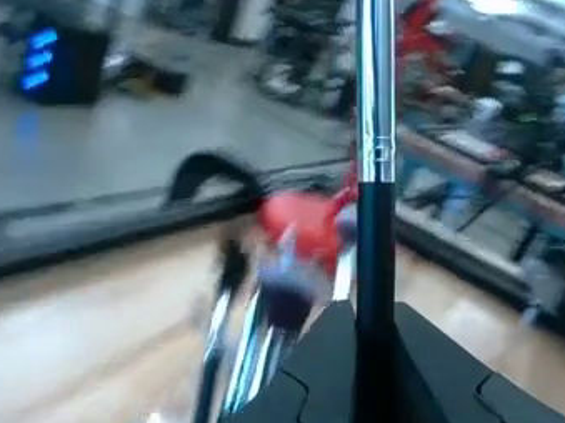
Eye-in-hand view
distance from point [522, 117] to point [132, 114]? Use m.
2.57 m
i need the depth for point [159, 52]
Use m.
4.50 m
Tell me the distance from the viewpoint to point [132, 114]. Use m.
3.63 m
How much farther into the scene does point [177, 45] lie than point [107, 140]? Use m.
1.81 m
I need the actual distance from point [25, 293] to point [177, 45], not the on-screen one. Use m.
4.82 m
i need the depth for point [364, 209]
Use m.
0.09 m
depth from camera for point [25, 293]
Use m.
0.34 m
